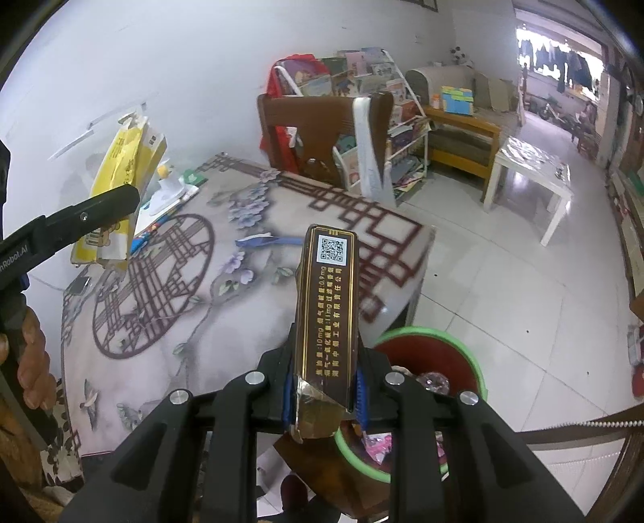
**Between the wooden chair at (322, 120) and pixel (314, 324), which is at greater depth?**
The wooden chair at (322, 120) is the more distant one.

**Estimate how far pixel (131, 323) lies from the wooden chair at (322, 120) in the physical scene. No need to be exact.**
Best guess: 62 cm.

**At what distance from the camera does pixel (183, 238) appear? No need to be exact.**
I'd estimate 54 cm.

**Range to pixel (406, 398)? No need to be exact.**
Close to 7 cm.

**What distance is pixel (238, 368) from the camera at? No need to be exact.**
About 31 cm from the camera.

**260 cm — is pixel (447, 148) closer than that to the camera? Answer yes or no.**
Yes.

